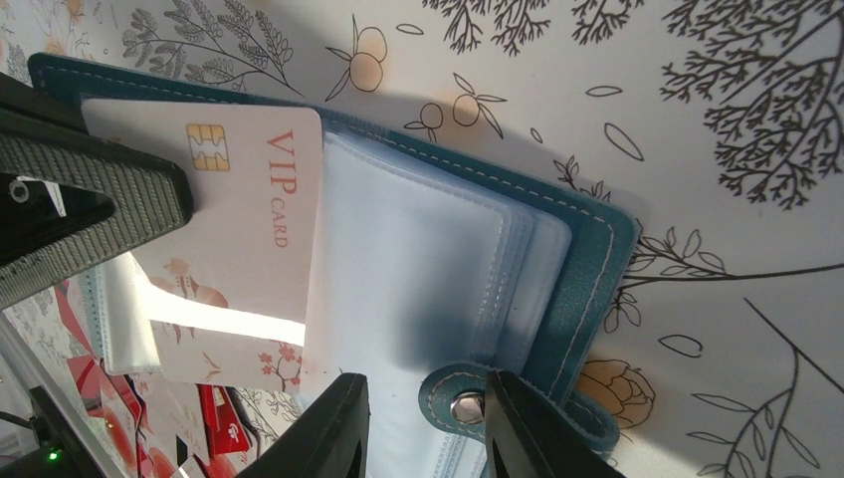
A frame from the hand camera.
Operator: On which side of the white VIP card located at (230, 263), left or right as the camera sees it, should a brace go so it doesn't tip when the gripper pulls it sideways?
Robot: right
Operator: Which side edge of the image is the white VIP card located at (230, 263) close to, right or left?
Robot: left
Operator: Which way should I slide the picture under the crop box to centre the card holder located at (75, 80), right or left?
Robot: right
